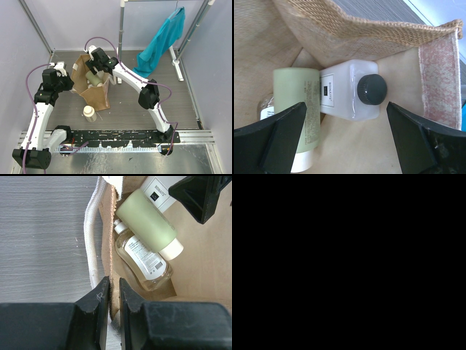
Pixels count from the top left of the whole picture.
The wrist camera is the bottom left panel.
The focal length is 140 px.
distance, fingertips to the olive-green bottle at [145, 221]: 16.4 cm
